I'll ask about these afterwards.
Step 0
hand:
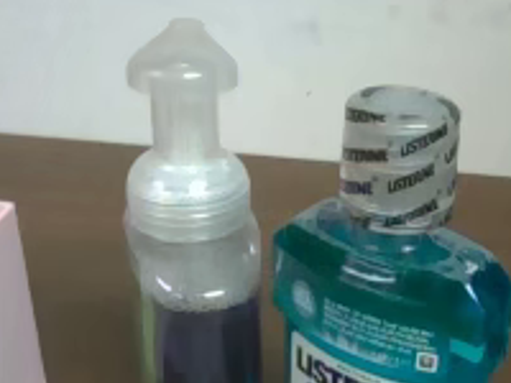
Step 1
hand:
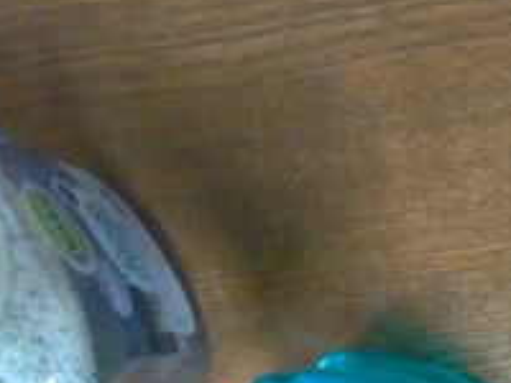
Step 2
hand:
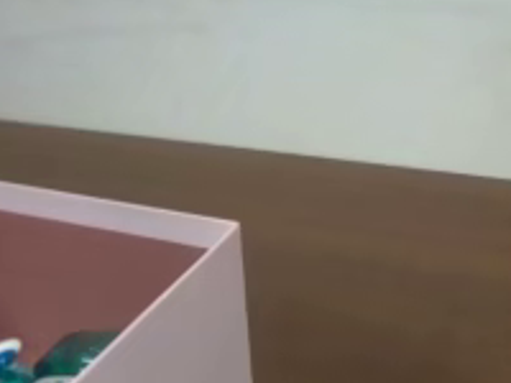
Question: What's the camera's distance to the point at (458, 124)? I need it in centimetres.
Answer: 61.1 cm

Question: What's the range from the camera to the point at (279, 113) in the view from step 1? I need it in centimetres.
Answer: 27.0 cm

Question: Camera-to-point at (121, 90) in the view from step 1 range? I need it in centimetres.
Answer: 28.2 cm

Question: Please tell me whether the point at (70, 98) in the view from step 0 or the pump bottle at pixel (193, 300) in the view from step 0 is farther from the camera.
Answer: the point at (70, 98) in the view from step 0

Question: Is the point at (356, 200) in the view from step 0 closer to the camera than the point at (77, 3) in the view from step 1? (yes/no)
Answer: yes

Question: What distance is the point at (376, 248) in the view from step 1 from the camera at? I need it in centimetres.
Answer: 25.7 cm

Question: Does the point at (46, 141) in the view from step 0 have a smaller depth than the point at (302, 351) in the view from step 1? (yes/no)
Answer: no

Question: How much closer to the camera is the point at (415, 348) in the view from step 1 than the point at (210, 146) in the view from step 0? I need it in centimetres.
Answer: 4.0 cm

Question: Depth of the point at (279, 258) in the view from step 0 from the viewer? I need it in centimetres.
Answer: 25.3 cm

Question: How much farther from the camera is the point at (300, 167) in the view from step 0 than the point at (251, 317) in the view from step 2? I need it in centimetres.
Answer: 15.2 cm

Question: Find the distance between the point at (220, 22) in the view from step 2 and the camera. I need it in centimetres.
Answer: 65.5 cm

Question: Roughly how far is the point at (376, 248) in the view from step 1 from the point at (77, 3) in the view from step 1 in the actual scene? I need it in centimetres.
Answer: 12.6 cm

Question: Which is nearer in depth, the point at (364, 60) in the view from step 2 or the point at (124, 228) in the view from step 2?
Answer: the point at (124, 228) in the view from step 2

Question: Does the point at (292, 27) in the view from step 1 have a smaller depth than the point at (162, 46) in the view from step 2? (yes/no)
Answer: yes

